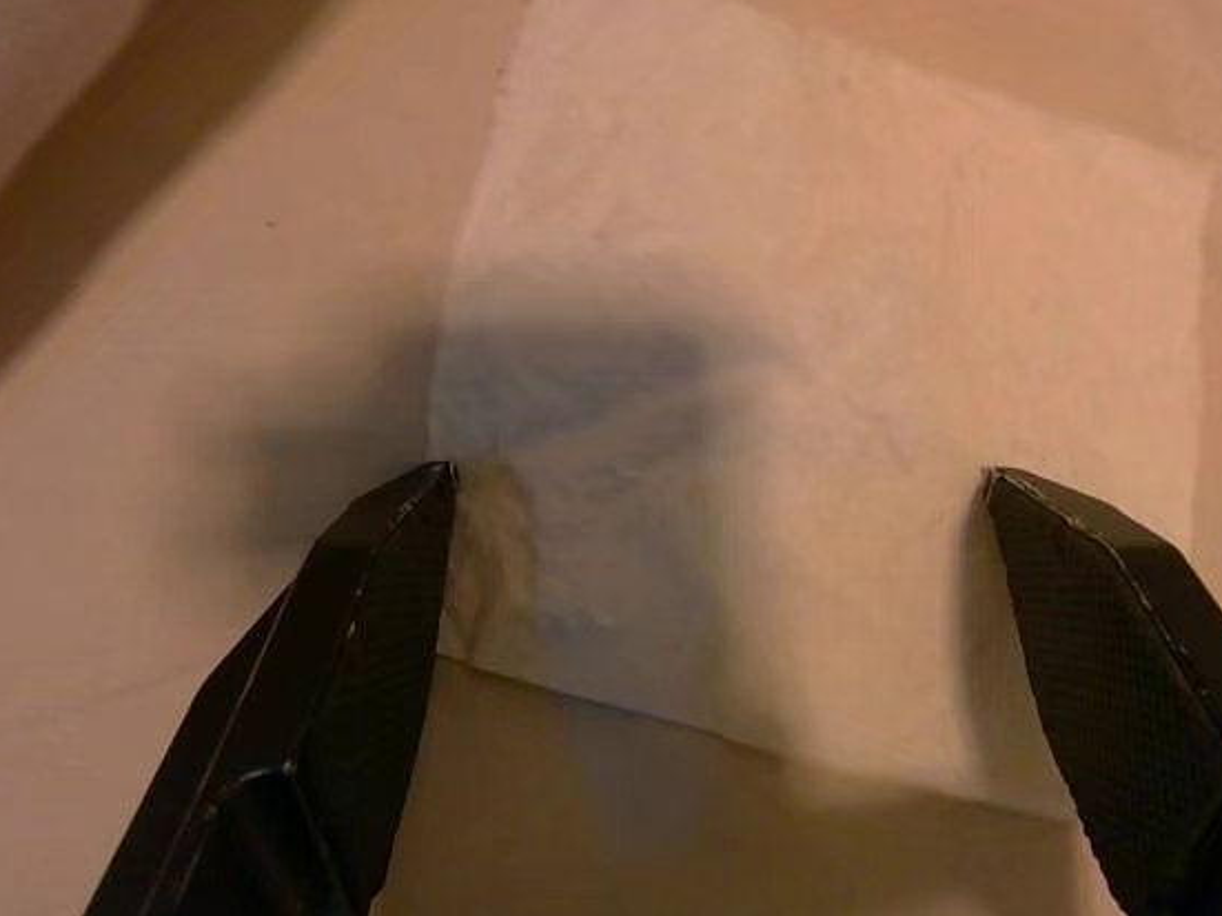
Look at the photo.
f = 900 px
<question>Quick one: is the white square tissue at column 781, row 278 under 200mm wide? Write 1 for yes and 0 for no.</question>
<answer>1</answer>
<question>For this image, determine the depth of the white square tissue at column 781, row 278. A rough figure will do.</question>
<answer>11cm</answer>
